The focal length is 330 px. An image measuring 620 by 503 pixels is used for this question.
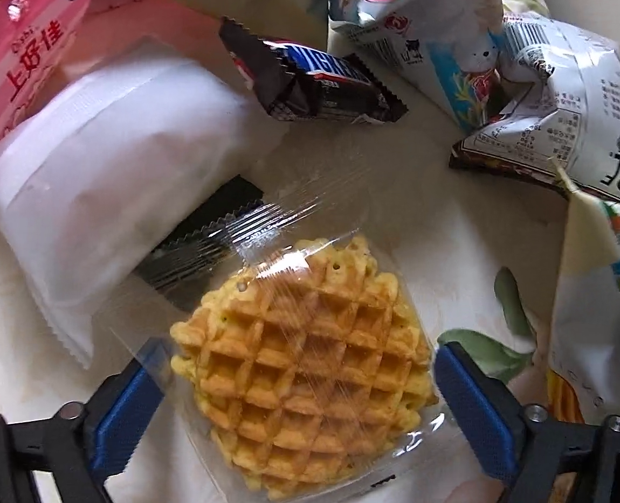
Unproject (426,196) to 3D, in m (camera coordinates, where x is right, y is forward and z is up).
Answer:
(0.043, 0.117, 0.020)

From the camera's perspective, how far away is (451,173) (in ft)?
0.400

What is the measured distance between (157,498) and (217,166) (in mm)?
122

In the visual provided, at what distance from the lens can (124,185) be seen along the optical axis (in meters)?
0.099

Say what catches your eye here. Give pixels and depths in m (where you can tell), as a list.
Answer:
- white packet [105,175]: 0.098 m
- clear wrapper [300,299]
- white chip bag [575,126]
- pink bag [8,62]

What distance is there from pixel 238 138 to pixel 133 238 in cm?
4.9

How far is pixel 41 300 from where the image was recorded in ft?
0.288

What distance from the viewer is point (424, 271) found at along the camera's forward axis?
113mm

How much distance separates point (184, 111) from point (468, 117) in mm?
118

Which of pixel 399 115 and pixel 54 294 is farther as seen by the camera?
pixel 399 115

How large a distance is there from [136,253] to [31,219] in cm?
4.9

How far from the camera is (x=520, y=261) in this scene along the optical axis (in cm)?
11.8

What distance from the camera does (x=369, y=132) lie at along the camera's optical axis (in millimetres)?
120

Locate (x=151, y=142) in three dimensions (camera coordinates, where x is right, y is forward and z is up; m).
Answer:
(-0.055, 0.101, 0.038)

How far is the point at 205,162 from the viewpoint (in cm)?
10.4

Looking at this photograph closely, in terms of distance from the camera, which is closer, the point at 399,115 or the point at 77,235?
the point at 77,235

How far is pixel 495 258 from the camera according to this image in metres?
0.118
